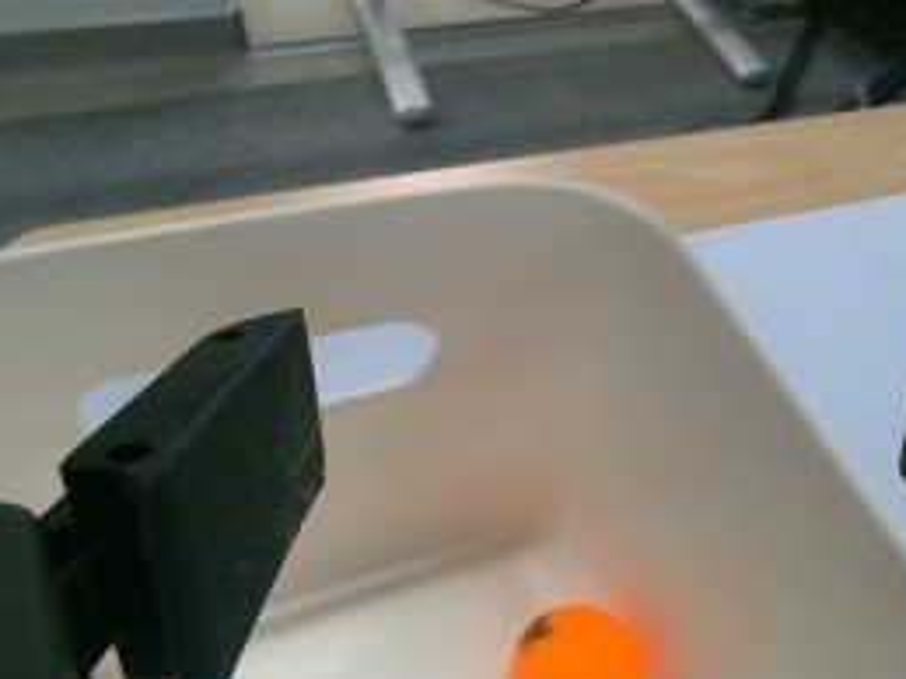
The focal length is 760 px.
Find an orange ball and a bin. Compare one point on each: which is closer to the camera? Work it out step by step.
Orange ball: pixel (578, 673), depth ≈ 22.5 cm
Bin: pixel (806, 526), depth ≈ 14.3 cm
Compare the depths: 14.3 < 22.5
Closer to the camera: bin
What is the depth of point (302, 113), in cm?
149.1
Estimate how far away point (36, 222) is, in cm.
124.6
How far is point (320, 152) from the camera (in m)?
1.44
